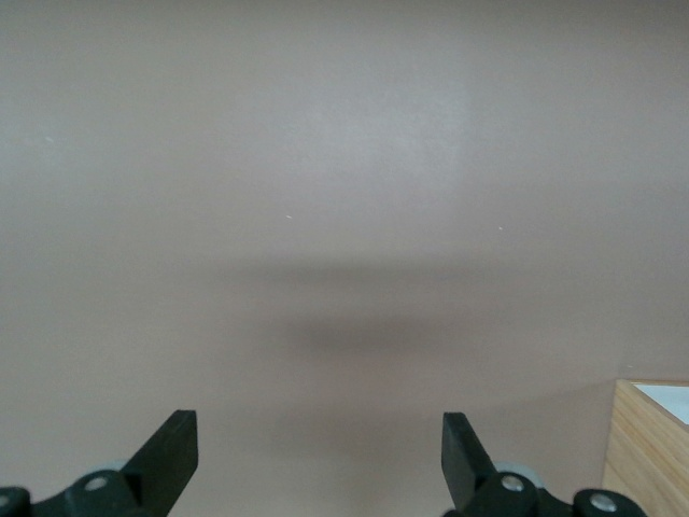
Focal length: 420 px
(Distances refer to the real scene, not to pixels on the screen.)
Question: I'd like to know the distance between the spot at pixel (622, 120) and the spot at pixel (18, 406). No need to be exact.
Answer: ~94 cm

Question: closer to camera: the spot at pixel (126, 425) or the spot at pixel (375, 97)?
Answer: The spot at pixel (375, 97)

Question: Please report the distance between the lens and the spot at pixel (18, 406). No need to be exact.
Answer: ~63 cm

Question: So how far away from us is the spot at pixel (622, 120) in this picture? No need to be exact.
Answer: ~51 cm

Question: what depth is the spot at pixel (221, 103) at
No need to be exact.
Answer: ~53 cm

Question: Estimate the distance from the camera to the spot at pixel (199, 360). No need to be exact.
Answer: ~60 cm

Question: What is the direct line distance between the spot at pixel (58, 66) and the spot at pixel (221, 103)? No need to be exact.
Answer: ~22 cm

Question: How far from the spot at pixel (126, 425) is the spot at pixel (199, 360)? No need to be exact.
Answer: ~16 cm

